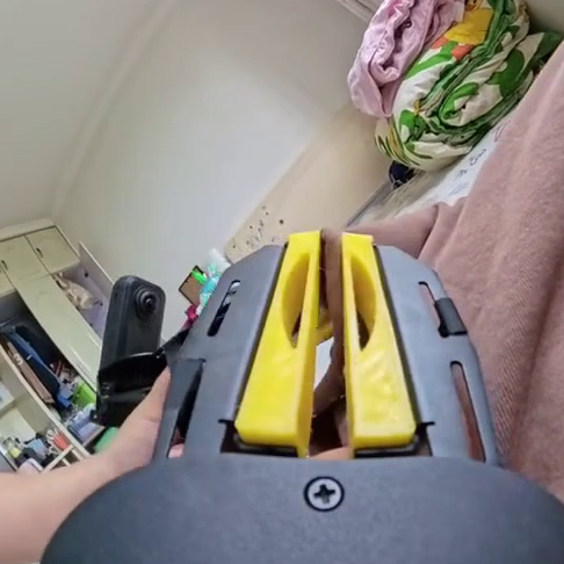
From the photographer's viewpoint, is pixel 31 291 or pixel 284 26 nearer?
pixel 284 26

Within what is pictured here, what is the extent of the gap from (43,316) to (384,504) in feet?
12.881

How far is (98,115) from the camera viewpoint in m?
3.146

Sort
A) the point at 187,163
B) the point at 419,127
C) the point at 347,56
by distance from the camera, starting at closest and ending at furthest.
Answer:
the point at 419,127
the point at 347,56
the point at 187,163

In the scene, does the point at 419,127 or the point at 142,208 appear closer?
the point at 419,127

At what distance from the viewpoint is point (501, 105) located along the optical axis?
931 mm

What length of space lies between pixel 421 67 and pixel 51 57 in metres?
3.133

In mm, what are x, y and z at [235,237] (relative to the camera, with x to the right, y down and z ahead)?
(-448, -416, 3092)

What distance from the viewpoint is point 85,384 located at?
2.996 metres

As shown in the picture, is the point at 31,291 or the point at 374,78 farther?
the point at 31,291

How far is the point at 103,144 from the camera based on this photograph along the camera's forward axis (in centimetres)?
324.6

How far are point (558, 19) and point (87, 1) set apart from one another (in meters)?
3.366

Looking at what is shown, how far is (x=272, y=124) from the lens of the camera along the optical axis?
2681 mm

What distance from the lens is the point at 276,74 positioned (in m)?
2.512

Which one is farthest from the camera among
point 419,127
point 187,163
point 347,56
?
point 187,163

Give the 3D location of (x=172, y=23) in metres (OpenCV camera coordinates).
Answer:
(-1.191, -2.521, 2.598)

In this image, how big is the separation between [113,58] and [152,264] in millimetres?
2228

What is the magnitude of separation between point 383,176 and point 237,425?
8.919ft

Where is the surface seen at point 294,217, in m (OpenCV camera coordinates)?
(0.102, -0.562, 2.850)

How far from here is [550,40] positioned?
728 millimetres

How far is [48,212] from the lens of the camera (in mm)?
3686

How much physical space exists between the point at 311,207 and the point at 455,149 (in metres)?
1.765

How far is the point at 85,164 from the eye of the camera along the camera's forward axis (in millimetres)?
3401
